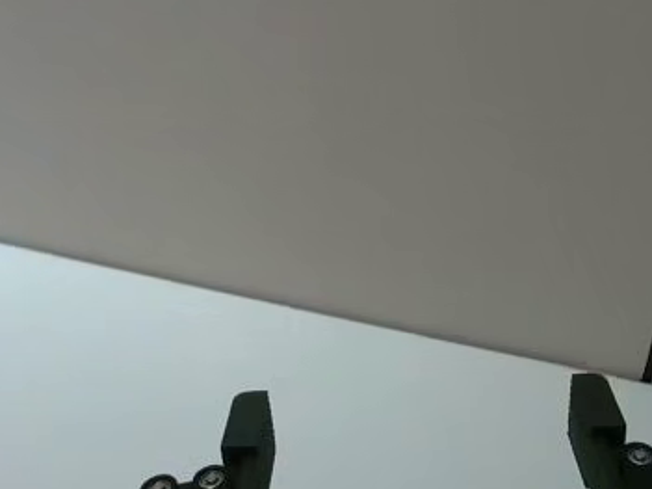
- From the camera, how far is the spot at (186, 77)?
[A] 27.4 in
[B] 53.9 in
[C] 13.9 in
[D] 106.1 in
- C
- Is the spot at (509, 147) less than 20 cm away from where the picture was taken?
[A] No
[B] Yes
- A
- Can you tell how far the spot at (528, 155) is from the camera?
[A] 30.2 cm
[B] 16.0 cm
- A
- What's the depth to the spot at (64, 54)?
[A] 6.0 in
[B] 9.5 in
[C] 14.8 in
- C
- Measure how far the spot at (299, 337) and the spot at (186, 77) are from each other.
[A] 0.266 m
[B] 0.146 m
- B
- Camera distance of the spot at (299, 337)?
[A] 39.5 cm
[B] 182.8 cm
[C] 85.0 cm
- A
